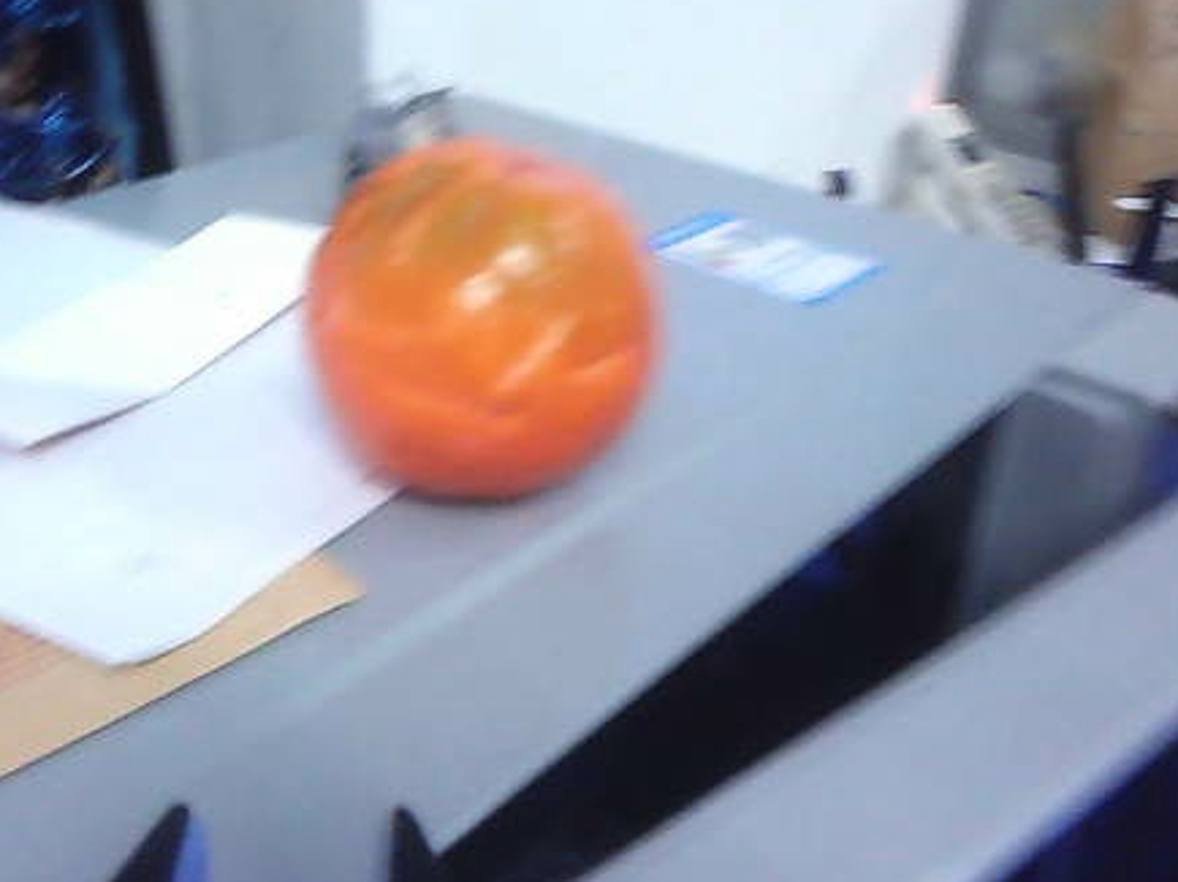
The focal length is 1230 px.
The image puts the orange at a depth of 23.0 cm.
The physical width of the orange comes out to 7.1 cm.
